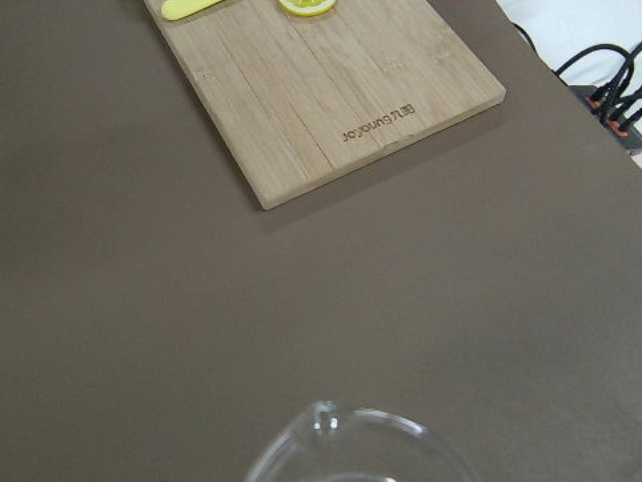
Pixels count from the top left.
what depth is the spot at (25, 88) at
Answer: 54.7 centimeters.
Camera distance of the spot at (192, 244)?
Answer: 48.3 centimeters.
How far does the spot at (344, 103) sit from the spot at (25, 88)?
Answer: 29.0 centimeters.
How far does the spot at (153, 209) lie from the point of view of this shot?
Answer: 49.6 centimeters.
